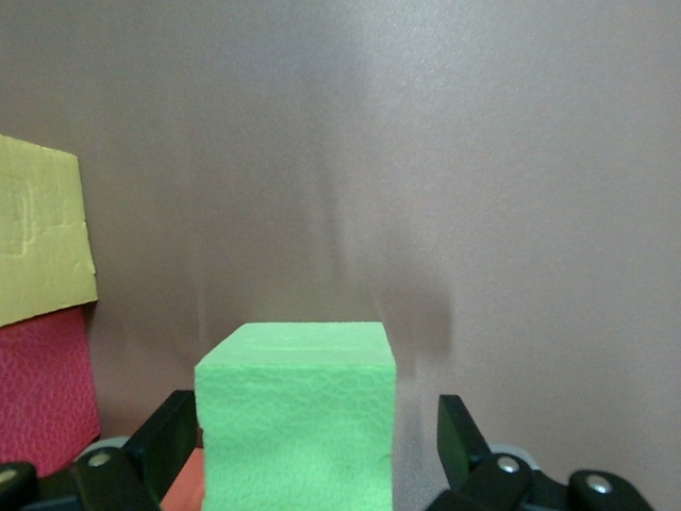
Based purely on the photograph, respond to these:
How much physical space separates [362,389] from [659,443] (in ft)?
0.51

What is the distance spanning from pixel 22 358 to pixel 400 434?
0.492ft

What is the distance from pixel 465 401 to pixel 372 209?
0.307 ft

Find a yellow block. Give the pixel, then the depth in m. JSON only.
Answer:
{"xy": [38, 240], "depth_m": 0.148}

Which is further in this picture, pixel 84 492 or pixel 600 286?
pixel 600 286

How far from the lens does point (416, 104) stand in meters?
0.17

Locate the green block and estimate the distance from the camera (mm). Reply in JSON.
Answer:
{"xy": [297, 414], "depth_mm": 115}

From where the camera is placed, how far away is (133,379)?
0.597ft

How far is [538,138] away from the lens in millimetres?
171

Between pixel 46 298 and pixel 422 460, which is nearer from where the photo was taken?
pixel 46 298

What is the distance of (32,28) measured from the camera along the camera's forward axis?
170 millimetres

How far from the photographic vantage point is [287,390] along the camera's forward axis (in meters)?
0.12

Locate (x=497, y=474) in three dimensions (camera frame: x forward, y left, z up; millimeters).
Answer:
(102, -38, -53)

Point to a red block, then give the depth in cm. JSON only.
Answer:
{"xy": [43, 388], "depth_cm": 15.3}

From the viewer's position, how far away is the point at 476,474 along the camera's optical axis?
0.337ft

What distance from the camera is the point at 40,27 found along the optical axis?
6.68 inches

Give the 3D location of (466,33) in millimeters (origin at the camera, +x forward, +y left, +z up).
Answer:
(168, -50, 93)

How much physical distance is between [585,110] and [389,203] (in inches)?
3.53

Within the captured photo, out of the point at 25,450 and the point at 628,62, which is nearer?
the point at 25,450

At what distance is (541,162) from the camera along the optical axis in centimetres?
17.2
